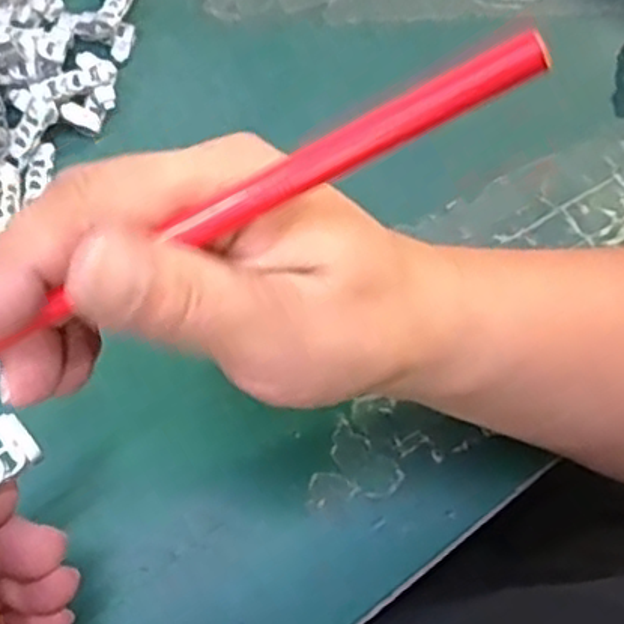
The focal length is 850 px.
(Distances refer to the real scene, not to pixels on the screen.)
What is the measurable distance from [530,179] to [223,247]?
189 millimetres

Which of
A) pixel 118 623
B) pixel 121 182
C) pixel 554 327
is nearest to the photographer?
pixel 121 182

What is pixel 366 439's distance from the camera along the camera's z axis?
0.303 metres

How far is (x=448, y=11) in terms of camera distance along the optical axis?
0.369 metres

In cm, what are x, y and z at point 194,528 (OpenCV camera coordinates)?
(-4.0, 7.4, 28.6)

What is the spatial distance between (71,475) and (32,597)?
62mm

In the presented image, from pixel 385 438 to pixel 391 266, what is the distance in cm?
10.7

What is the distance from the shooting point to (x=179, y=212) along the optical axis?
18.9 centimetres

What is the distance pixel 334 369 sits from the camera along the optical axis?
8.06 inches

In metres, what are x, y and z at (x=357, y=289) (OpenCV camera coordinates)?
(0.011, -0.005, 0.203)

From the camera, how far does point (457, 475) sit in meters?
0.302

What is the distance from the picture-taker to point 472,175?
344mm

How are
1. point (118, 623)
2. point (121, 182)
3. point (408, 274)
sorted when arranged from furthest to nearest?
point (118, 623)
point (408, 274)
point (121, 182)

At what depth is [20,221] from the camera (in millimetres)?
181

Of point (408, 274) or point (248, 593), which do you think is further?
point (248, 593)

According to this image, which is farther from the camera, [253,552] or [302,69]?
[302,69]

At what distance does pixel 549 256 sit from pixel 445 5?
0.519 feet

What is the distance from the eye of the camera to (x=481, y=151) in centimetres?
34.5

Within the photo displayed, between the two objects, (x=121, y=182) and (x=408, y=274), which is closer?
(x=121, y=182)

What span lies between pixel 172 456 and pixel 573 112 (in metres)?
0.213

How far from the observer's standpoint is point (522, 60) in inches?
6.96

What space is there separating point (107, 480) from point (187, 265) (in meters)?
0.134

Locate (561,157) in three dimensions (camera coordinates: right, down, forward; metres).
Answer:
(0.099, -0.061, 0.352)
